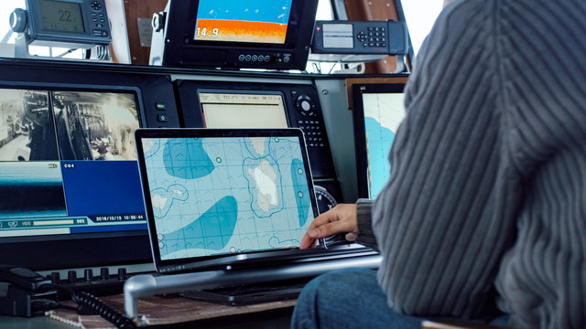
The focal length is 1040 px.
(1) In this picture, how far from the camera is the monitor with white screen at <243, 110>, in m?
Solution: It's roughly 2.35 m from the lens.
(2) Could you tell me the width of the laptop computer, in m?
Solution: It measures about 0.34 m.
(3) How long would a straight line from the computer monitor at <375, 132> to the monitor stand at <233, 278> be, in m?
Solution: 0.75 m or so.
